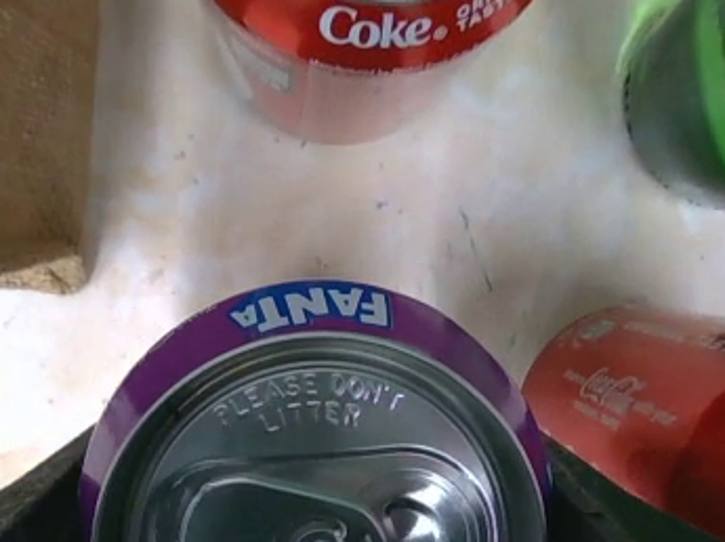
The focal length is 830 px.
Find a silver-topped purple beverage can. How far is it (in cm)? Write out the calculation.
Position in the image: (318, 473)
Opposite edges: (83, 513), (543, 541)
Size in the image = √((543 − 83)² + (541 − 513)²) = 461 px
Actual size ≈ 5.5 cm
Distance = focal length × actual size / size in the image = 830 × 5.5 / 461 = 9.9 cm
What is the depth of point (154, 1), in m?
0.218
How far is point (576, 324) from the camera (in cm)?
22.6
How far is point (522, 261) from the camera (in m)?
0.233
